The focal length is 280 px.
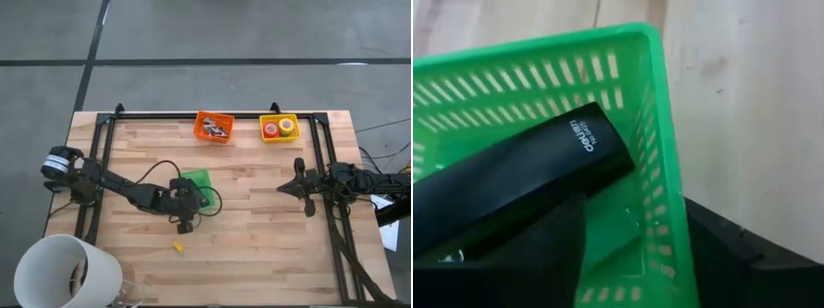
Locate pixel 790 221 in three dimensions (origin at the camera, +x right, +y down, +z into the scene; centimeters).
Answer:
(7.8, 3.1, 13.0)

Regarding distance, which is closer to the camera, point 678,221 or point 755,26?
point 678,221

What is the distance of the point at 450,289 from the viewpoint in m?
0.035

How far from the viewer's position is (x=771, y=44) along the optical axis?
6.13 inches

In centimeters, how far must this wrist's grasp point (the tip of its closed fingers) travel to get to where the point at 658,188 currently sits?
1.7

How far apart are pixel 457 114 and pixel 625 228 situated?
0.346 feet

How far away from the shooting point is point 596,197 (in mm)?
138

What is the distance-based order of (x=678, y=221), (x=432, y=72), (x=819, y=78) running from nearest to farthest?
(x=678, y=221), (x=432, y=72), (x=819, y=78)

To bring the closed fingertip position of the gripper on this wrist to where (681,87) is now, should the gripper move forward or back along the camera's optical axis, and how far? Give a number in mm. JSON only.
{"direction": "forward", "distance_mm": 44}

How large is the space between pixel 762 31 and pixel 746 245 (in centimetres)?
13.8

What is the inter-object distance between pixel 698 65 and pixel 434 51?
0.558 feet

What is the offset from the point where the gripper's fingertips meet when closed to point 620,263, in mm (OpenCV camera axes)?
(-3, 32, 21)

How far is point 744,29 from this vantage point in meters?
0.160

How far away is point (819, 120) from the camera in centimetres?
14.2

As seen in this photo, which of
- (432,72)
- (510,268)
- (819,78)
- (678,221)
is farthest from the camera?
(819,78)

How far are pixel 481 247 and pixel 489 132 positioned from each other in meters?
0.071

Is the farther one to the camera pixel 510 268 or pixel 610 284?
pixel 610 284

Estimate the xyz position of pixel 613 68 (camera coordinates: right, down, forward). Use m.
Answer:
(-0.002, -0.035, 0.115)

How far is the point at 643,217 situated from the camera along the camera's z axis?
5.27 inches

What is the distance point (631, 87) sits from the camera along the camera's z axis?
12.5 cm

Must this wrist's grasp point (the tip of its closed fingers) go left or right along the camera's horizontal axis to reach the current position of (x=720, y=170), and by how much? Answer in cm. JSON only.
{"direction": "right", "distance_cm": 4.6}

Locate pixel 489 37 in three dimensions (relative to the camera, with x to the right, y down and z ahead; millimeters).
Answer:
(-85, -76, 177)

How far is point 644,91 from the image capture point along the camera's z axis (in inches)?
4.31

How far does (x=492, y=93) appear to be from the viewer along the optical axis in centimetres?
12.6

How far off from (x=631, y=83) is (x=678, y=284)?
0.268 feet

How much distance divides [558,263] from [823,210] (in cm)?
12.5
